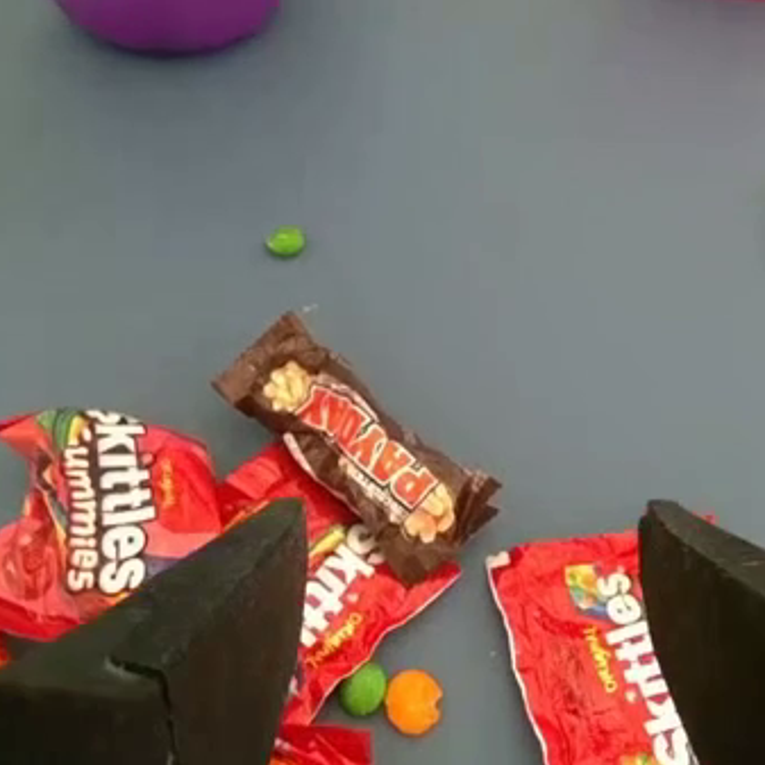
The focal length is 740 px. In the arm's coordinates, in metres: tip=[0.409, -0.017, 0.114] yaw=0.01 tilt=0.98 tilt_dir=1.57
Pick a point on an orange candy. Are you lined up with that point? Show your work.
Orange candy: at (414, 691)
Going straight down, the gripper lands at: (441, 709)
Gap right in the image ≈ -0.007 m
Gap up in the image ≈ 0.004 m
Image right, in the arm's axes = (cos(yaw), sin(yaw)) = (cos(0.01), sin(0.01)) = (1.000, 0.010)
Image up, in the arm's axes = (-sin(yaw), cos(yaw)) = (-0.010, 1.000)
Move = gap right * image right + gap up * image up = -0.007 * (1.000, 0.010) + 0.004 * (-0.010, 1.000) = (-0.007, 0.004) m
Target = tip + move = (0.409, -0.017) + (-0.007, 0.004) = (0.402, -0.013) m
Distance to move = sqrt((-0.007)^2 + 0.004^2) = 0.008 m
Lined up (within 0.02 m)? 0.008 < 0.02, so yes
